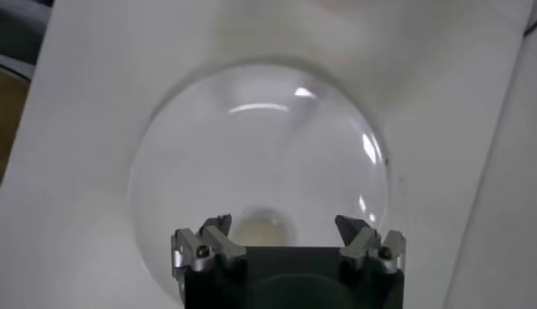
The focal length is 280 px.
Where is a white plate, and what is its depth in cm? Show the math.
Location: (260, 151)
Opposite edges: (130, 202), (371, 130)
Size in the image = sqrt((371 - 130)^2 + (202 - 130)^2) = 252 px
Actual size ≈ 31.8 cm
Depth = focal length * actual size / size in the image = 280 * 31.8 / 252 = 35.3 cm
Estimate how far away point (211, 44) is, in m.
0.337
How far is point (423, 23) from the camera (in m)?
0.373
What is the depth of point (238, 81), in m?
0.336
